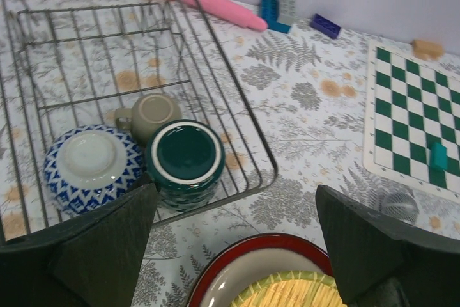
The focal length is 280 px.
Q1. To set a sponge in the same half of the image as the blue-white bowl near column 94, row 163, should the robot put it in the right or left half?
A1. left

Q2. Pulling the blue-white bowl near column 94, row 163 toward the side edge of the photo it's farthest from: left or right?
A2. right

